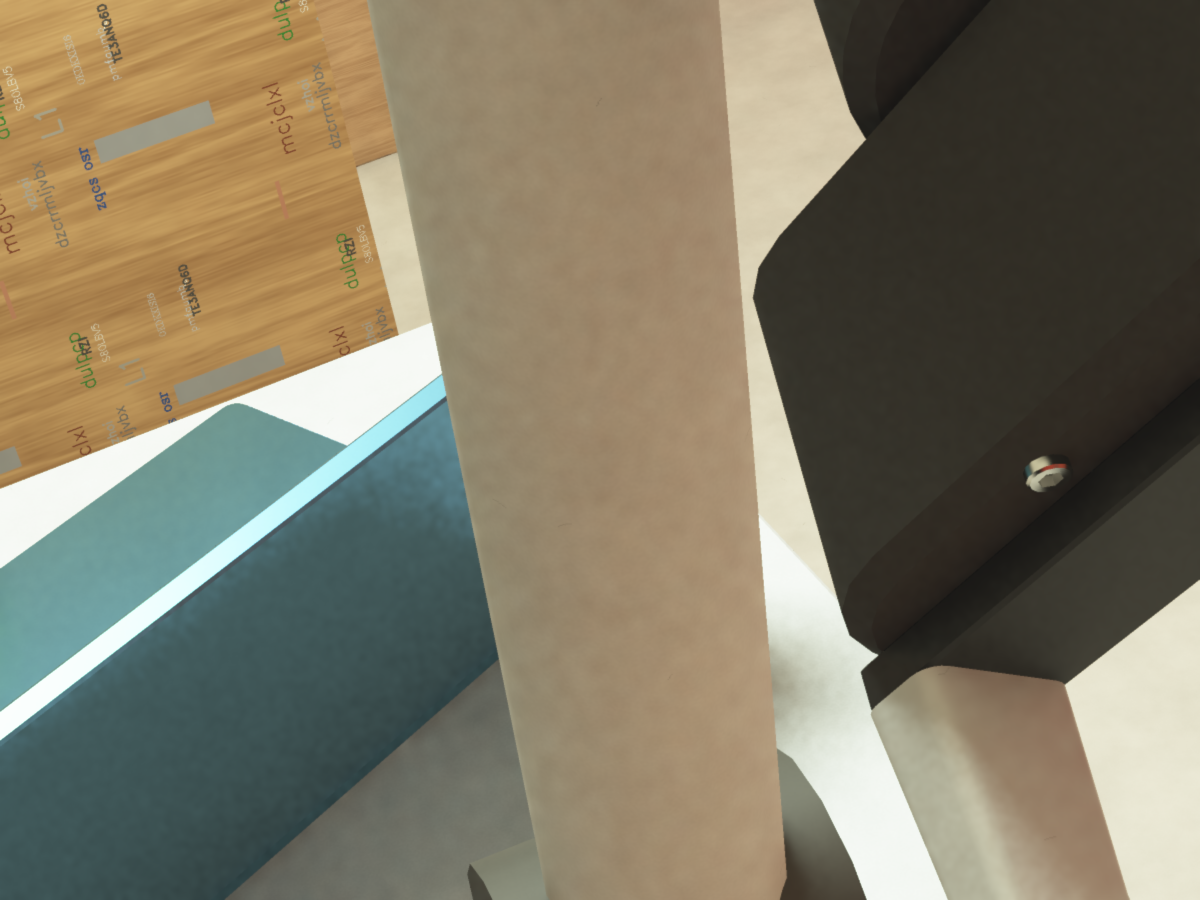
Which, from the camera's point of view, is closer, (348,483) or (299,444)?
(348,483)

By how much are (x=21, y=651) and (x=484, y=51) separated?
59.9cm

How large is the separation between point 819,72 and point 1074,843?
2.584 m

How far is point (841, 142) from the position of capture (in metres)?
2.655

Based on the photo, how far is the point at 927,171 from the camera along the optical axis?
0.868ft

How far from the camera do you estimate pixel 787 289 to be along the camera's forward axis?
28.4cm

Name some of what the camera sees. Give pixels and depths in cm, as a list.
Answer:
- laptop (230, 650): 68.1 cm

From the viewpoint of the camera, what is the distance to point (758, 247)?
2.508 meters

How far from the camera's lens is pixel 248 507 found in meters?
0.958

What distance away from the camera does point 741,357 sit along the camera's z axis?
1.404ft

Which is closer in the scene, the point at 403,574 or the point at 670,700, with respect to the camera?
the point at 670,700

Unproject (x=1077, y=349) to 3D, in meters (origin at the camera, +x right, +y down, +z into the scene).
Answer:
(0.047, -0.010, 0.240)

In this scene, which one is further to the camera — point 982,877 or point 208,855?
point 208,855

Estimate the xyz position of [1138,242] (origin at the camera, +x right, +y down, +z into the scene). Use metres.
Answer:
(0.052, -0.020, 0.235)

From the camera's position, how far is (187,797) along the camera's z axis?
72.1 centimetres

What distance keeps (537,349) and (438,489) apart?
335 mm

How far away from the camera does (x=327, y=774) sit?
80.7cm

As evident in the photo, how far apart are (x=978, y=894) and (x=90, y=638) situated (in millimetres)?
690
